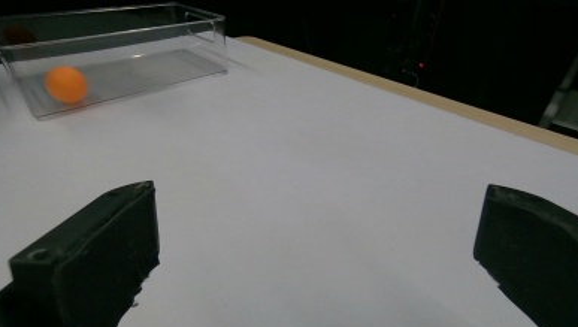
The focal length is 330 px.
Operator: Can you see whether the spot at [73, 164] or the spot at [205, 76] is farther from the camera?
Robot: spot at [205, 76]
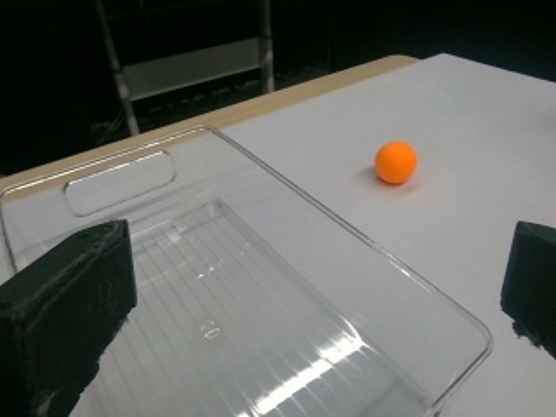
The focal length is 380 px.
Operator: Can you see whether the spot at [518, 200] or the spot at [469, 164] is farther from the camera?
Robot: spot at [469, 164]
